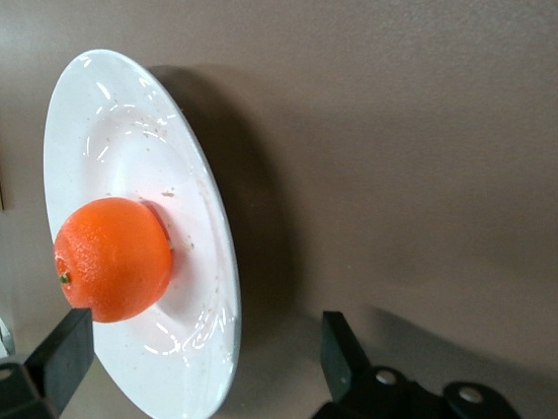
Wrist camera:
- Am I, at my fingertips, closer than 3.2 centimetres to the orange @ (113, 261)?
- Nope.
- For a straight-on approach to the plate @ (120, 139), what lateral and vertical repositioning does the gripper need first?
- Left by 6.4 centimetres, up by 7.3 centimetres.
- Advance the TCP 6 centimetres along its approach direction: would it remain short of the plate?
- Yep.
